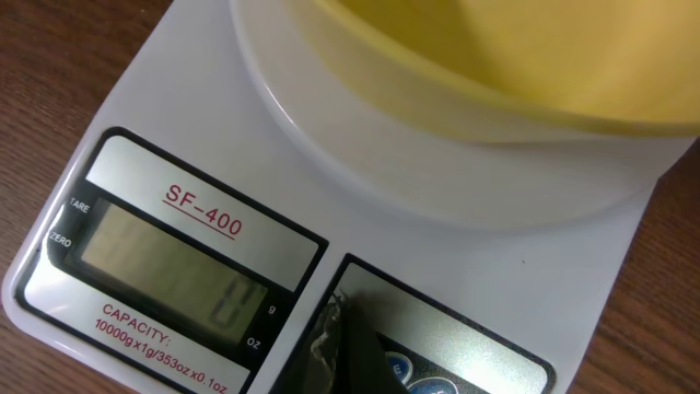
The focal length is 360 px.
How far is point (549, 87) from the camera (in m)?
0.09
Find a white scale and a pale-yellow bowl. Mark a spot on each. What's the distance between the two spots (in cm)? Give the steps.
White scale: at (198, 239), depth ≈ 9.7 cm
Pale-yellow bowl: at (492, 70), depth ≈ 8.8 cm
Gap across the image ≈ 8.8 cm
Depth gap = 9.7 - 8.8 = 0.9 cm
Straight-line distance = √(gap across the image² + depth gap²) = √(8.8² + 0.9²) = 8.8 cm
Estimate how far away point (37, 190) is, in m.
0.11
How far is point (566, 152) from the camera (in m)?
0.09
